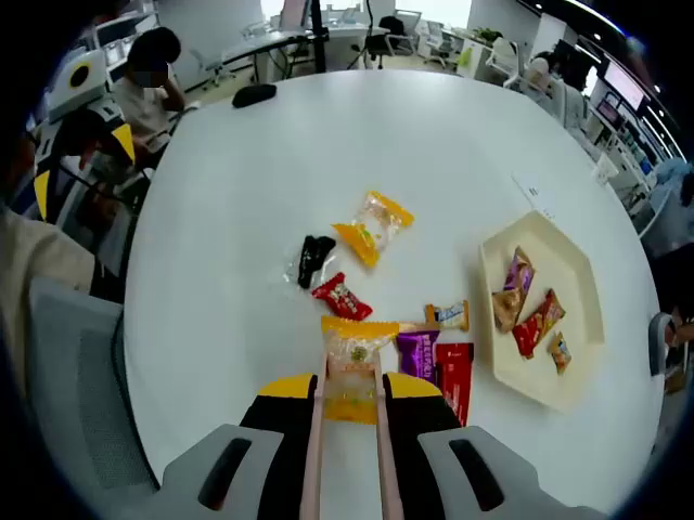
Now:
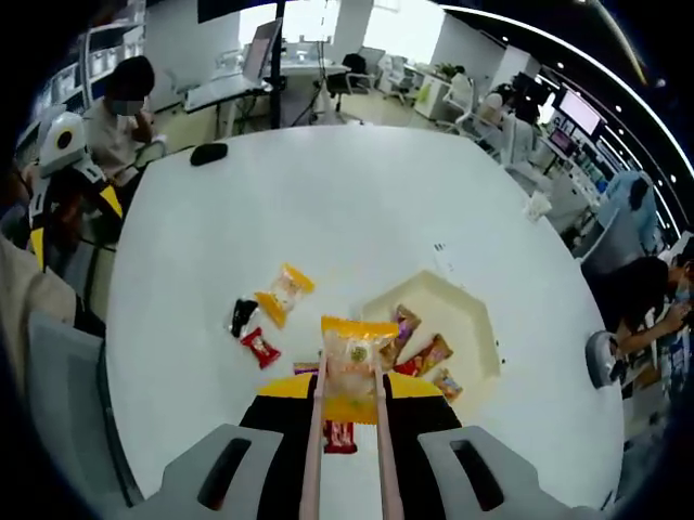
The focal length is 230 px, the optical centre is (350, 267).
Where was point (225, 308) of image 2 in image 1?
[284, 253]
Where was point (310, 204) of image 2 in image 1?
[388, 133]
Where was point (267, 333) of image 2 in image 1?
[351, 280]
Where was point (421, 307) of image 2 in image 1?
[531, 254]
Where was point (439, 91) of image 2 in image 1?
[481, 55]
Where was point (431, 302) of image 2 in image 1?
[539, 250]
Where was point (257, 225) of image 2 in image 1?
[325, 153]
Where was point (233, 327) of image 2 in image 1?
[301, 274]
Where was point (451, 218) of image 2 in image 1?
[536, 165]
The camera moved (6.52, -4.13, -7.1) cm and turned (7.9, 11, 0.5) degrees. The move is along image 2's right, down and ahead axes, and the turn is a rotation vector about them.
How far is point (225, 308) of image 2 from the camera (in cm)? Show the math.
Match in image 1: (284, 253)
Lens distortion: too large to triangulate
Depth: about 26.7 cm
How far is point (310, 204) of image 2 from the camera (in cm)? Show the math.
Match in image 1: (388, 133)
Lens distortion: too large to triangulate
Depth: about 39.1 cm
